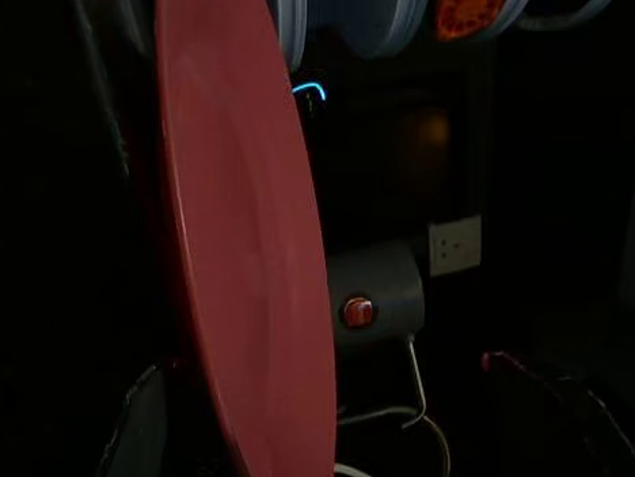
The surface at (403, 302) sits 0.698 m from the camera.
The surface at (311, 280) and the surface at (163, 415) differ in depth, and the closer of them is the surface at (163, 415).
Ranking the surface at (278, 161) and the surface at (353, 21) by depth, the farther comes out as the surface at (353, 21).
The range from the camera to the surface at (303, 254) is 0.307 m.
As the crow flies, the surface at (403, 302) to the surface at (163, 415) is 0.620 m.
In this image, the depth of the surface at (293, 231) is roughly 0.302 m.
